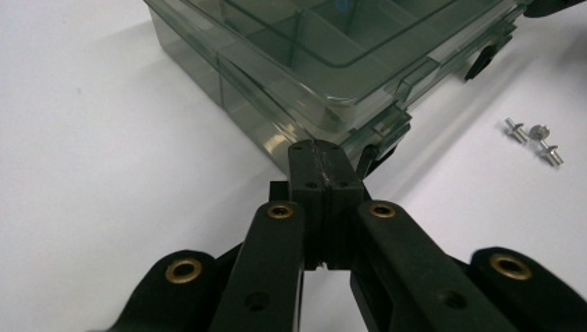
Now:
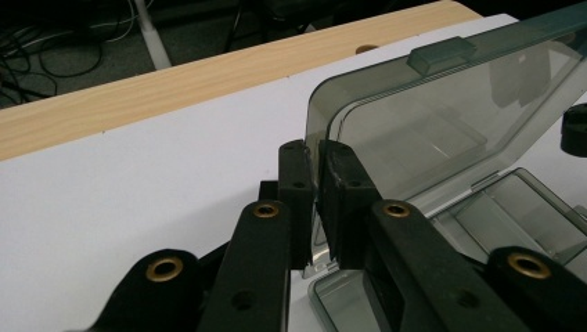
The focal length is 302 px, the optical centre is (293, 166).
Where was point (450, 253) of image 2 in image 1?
on the gripper
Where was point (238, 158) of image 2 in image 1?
out of view
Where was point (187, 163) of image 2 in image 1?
out of view
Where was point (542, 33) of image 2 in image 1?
out of view
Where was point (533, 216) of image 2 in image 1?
out of view
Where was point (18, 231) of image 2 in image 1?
out of view
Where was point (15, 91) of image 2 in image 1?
out of view
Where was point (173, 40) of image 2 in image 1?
out of view
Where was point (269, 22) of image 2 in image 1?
out of view
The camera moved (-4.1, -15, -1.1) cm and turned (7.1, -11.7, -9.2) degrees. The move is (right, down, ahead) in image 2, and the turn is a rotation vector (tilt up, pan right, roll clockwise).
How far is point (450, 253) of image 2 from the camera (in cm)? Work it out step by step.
In image 1: it moves with the camera, so can't triangulate
Depth: about 5.9 cm
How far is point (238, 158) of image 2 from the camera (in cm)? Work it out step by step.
In image 1: out of view, so can't triangulate
Depth: about 27.5 cm
